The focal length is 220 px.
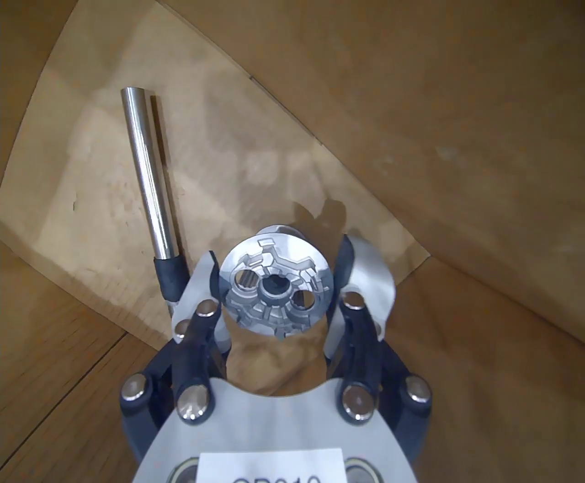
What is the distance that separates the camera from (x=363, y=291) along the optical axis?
0.089 m

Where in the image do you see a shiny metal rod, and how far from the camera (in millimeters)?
[148, 174], 134 millimeters

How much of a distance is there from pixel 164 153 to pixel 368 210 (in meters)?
0.141

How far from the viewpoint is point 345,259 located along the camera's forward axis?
10.5 centimetres

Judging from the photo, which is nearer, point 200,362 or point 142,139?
point 200,362

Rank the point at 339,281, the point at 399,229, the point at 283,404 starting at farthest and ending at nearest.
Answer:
1. the point at 399,229
2. the point at 339,281
3. the point at 283,404

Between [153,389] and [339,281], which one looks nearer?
[153,389]

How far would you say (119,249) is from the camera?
165mm

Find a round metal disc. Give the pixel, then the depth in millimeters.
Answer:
(274, 285), 114 millimeters

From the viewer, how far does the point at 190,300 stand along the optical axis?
9.2cm

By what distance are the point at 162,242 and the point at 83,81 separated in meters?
0.116

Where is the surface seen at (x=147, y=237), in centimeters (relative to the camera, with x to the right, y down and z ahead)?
(-10.3, -0.3, 16.2)

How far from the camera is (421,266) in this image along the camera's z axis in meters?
0.161

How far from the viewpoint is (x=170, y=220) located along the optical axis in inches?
5.89

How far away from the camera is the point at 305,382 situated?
0.605 feet

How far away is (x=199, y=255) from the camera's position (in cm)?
16.5

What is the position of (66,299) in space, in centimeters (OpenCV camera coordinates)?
(-18.2, 4.7, 17.5)

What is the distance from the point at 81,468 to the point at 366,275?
19.6 cm

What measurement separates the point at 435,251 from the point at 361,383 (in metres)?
0.117
